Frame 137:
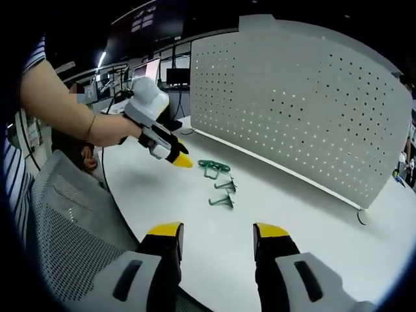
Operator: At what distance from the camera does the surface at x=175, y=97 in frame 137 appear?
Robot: about 86.0 inches
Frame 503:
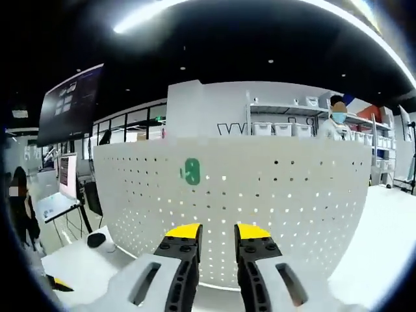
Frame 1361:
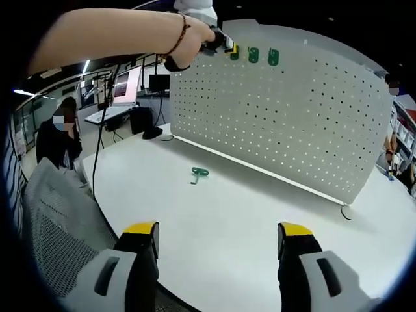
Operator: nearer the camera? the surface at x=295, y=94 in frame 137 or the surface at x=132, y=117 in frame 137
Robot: the surface at x=132, y=117 in frame 137
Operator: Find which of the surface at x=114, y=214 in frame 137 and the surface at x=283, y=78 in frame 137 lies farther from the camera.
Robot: the surface at x=283, y=78 in frame 137
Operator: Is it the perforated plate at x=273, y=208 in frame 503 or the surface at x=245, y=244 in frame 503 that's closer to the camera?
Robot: the surface at x=245, y=244 in frame 503
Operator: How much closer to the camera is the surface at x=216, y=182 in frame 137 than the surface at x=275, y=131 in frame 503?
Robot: 67.8 inches
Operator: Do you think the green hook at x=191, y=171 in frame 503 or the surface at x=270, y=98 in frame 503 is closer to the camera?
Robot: the green hook at x=191, y=171 in frame 503
